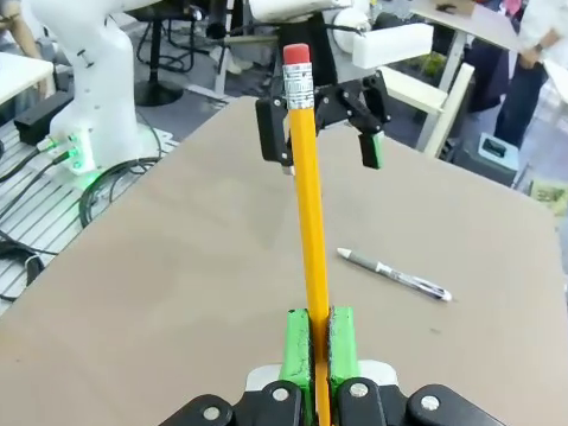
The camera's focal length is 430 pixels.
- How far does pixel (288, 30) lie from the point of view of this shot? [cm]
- Pixel (288, 30) lies at roughly 34.7 cm from the camera.
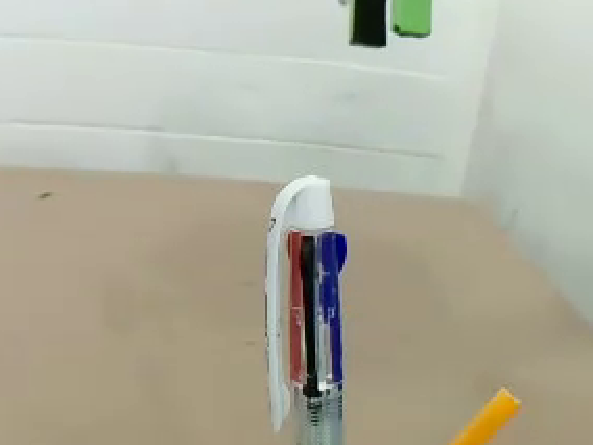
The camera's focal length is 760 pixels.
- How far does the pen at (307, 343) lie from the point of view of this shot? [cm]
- The pen at (307, 343) lies at roughly 12.6 cm from the camera.
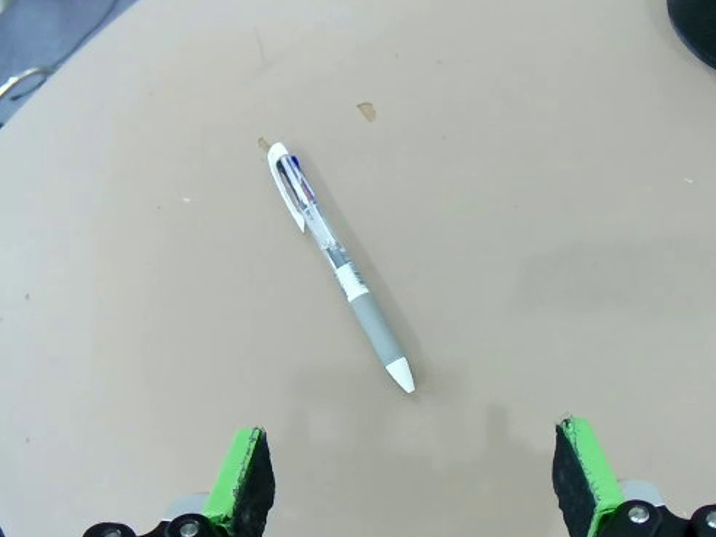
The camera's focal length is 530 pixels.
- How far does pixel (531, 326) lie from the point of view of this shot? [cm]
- Pixel (531, 326) lies at roughly 23.5 cm from the camera.
